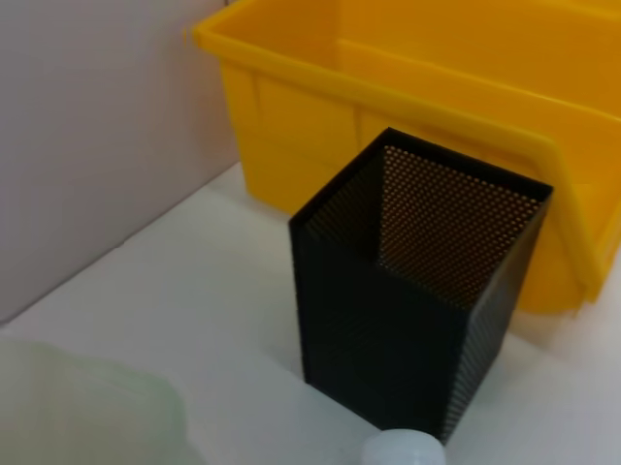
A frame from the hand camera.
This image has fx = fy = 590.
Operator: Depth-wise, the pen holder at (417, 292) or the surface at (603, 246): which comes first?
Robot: pen holder at (417, 292)
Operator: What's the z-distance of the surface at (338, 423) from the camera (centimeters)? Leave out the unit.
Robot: 28.7
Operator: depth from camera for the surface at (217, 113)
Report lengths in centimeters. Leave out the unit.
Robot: 37.9
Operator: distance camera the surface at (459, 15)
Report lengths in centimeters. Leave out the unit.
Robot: 36.3
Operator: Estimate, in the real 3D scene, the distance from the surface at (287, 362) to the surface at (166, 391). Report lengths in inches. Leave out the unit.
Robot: 2.6
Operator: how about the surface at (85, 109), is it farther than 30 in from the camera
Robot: no
